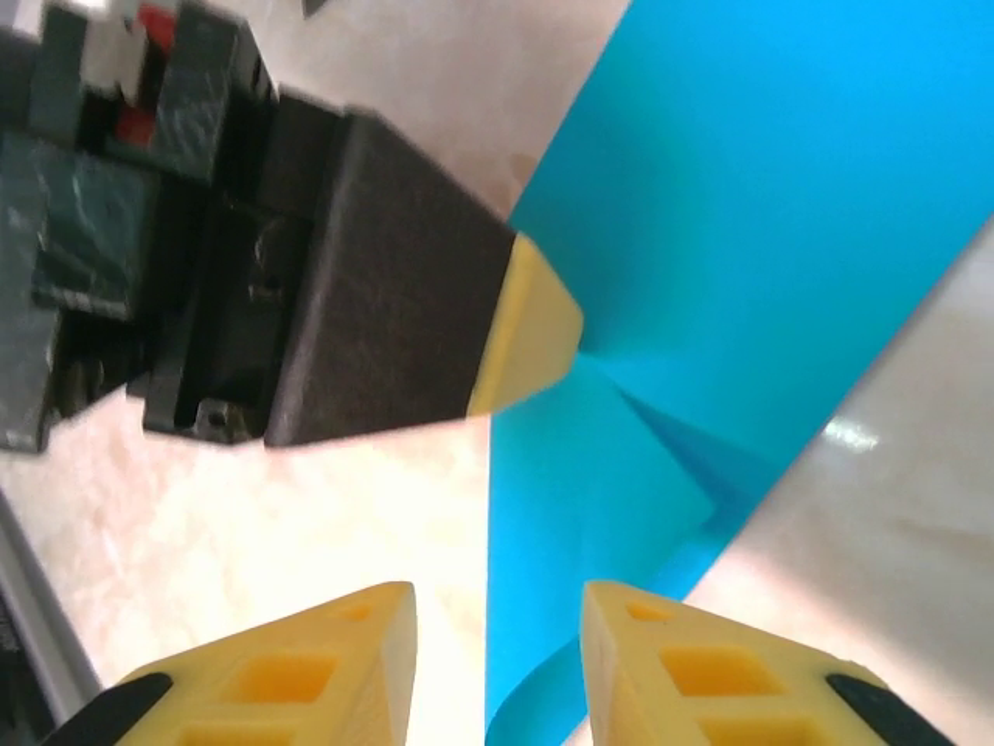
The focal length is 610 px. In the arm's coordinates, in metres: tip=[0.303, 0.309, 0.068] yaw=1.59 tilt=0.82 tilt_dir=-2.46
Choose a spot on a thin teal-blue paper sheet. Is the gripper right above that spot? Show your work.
Thin teal-blue paper sheet: pixel (764, 177)
Where the gripper would land: (630, 569)
Error right in the picture ~ 0.036 m
Error up in the picture ~ 0.083 m
Picture right, in the arm's axes = (cos(yaw), sin(yaw)) = (cos(1.59), sin(1.59)) = (-0.019, 1.000)
Picture up, in the arm's axes = (-sin(yaw), cos(yaw)) = (-1.000, -0.019)
Move = error right * picture right + error up * picture up = 0.036 * (-0.019, 1.000) + 0.083 * (-1.000, -0.019) = (-0.084, 0.034) m
Target = tip + move = (0.303, 0.309) + (-0.084, 0.034) = (0.219, 0.343) m
Distance to move = sqrt((-0.084)**2 + 0.034**2) = 0.091 m
Lined up (within 0.02 m)? 0.091 >= 0.02, so no
